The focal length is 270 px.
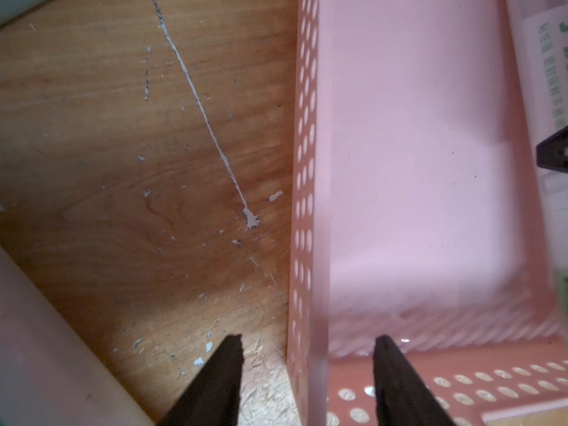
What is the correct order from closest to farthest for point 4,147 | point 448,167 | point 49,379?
1. point 49,379
2. point 4,147
3. point 448,167

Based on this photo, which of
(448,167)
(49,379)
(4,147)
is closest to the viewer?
(49,379)

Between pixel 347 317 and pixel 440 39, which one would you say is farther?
pixel 440 39

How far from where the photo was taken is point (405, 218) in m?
0.177

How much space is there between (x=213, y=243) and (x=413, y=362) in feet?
0.465

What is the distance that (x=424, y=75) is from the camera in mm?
185

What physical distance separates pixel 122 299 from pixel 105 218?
41 mm

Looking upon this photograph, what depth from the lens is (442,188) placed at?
0.602 feet

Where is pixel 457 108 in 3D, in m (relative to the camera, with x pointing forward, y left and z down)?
(0.189, -0.131, -0.074)

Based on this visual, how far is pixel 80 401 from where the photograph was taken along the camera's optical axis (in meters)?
0.117

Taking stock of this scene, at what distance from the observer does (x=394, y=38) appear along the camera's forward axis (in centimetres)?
18.3

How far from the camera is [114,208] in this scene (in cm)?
15.0

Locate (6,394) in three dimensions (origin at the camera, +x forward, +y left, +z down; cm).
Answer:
(10.5, 9.6, 5.9)

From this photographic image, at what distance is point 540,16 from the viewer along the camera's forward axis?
15.9 centimetres

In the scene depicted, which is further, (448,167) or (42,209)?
(448,167)

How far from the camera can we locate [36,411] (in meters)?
0.107

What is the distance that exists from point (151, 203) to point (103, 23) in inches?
3.92

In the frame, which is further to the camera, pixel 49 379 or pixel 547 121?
pixel 547 121

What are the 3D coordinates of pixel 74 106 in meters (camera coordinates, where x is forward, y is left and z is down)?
(0.148, 0.111, -0.054)

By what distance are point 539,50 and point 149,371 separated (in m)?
0.299

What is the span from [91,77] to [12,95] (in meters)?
0.036

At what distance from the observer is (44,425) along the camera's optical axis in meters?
0.107
